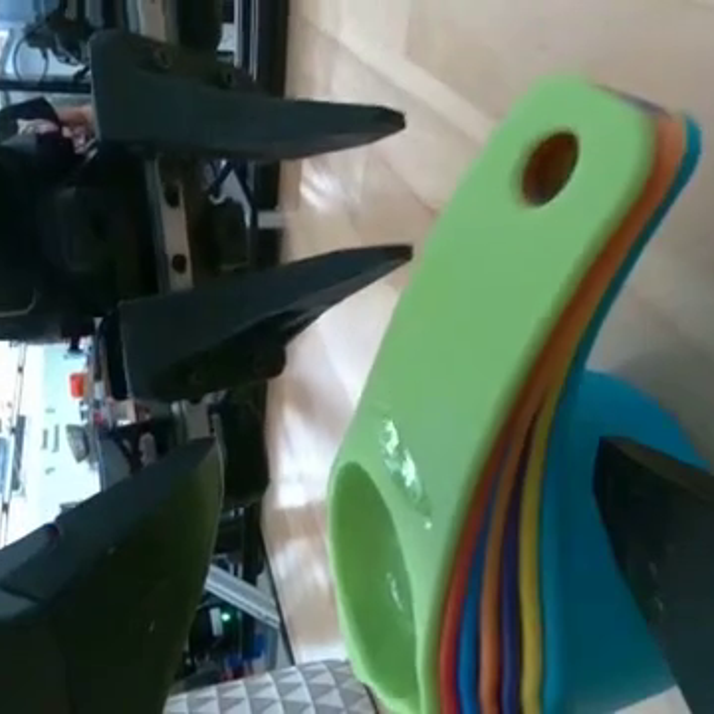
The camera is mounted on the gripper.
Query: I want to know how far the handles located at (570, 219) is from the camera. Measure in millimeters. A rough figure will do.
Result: 77 millimeters.
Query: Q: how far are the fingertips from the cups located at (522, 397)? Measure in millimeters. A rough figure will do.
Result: 32 millimeters.
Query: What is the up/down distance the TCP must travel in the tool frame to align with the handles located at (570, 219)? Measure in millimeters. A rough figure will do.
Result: Up: 44 millimeters.
